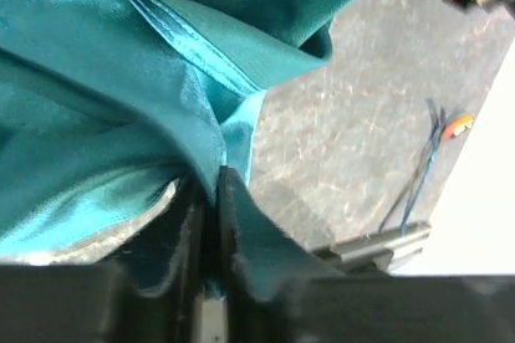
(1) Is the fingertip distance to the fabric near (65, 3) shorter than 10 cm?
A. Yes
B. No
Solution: A
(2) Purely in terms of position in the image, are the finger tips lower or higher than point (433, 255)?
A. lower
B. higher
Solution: B
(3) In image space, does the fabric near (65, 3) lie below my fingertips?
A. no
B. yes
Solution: A
